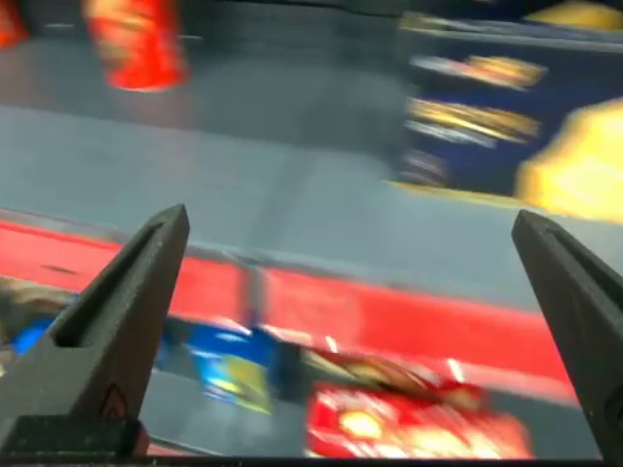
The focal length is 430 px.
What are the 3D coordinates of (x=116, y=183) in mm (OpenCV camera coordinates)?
(-139, -36, 305)

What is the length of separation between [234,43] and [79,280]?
0.32 meters

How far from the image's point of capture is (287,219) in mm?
275

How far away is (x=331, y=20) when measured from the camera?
422 millimetres

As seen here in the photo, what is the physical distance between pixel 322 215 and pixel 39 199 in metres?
0.19

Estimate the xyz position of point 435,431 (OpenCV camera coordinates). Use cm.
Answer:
(13.4, 21.3, 45.1)

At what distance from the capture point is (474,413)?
464mm

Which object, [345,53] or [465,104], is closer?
[465,104]

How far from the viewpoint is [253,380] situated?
524 millimetres

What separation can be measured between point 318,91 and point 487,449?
0.41m

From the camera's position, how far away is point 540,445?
0.52m

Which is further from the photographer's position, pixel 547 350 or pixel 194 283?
pixel 194 283

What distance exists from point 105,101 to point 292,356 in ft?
1.33

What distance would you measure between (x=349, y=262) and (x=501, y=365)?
0.10 meters

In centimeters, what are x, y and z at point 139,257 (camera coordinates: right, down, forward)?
(-4.0, 0.6, 10.0)

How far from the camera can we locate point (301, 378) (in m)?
0.59

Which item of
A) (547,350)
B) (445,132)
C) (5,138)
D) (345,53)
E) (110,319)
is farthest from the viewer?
(345,53)

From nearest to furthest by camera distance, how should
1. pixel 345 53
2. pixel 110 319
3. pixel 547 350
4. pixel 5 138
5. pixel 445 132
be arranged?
1. pixel 110 319
2. pixel 547 350
3. pixel 445 132
4. pixel 5 138
5. pixel 345 53

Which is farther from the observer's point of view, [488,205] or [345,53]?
[345,53]

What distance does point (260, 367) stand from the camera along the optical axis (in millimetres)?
498

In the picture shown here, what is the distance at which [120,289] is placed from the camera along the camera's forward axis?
0.09 meters

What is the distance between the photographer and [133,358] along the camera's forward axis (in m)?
0.09

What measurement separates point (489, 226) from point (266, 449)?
434mm
